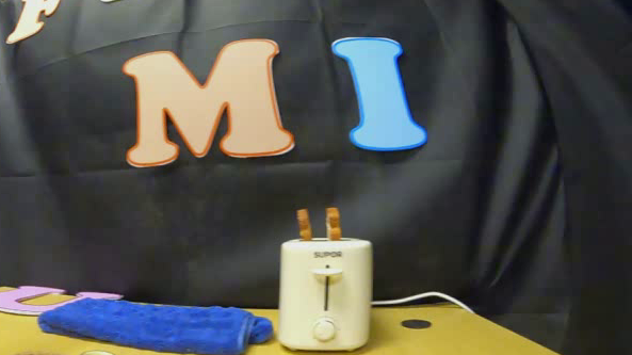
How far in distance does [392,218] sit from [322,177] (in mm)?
187

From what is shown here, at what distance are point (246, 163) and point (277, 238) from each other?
8.07 inches

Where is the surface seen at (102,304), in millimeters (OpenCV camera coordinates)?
(-388, 270, 497)

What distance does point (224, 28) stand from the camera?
822mm

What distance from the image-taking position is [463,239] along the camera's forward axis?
0.74 m

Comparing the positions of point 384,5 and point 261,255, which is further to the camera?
point 384,5

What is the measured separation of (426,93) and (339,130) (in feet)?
0.84

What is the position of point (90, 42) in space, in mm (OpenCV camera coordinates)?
(-643, -525, 819)

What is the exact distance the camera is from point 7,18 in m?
0.85

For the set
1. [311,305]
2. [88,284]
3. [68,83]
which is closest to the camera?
[311,305]

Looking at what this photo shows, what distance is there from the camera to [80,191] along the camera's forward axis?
0.74 metres

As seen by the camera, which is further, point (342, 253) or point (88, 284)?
point (88, 284)

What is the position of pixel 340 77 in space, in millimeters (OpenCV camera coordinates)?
(75, -272, 800)

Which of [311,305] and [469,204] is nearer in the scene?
[311,305]

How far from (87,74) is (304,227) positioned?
31.85 inches

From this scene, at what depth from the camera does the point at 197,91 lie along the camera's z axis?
30.48 inches

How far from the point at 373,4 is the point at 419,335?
896mm

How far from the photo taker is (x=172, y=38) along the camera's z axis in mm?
806

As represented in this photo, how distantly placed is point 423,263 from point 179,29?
907mm

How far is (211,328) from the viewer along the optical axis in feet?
1.44

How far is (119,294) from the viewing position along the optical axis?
2.340ft

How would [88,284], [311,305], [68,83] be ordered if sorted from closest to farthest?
[311,305], [88,284], [68,83]

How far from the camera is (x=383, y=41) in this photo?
0.82 meters
